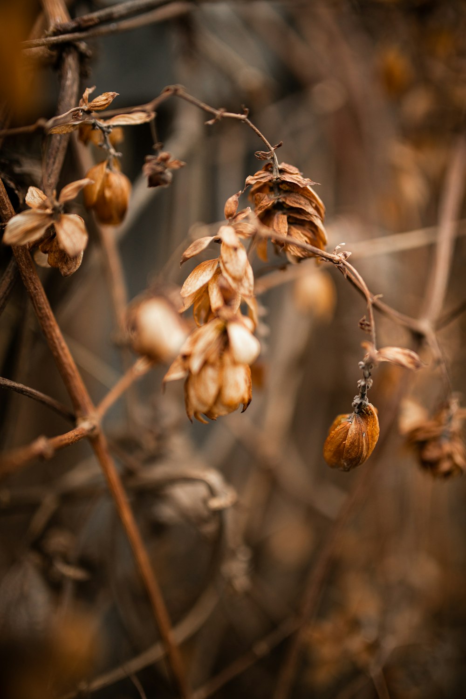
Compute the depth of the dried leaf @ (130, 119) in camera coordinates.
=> 5.5 inches.
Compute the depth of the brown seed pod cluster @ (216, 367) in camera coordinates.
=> 4.9 inches.
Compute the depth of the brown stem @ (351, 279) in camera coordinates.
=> 5.7 inches.
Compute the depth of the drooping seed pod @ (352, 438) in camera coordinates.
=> 5.5 inches.
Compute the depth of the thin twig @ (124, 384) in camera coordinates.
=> 7.3 inches.
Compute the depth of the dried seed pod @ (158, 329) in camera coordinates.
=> 7.3 inches.
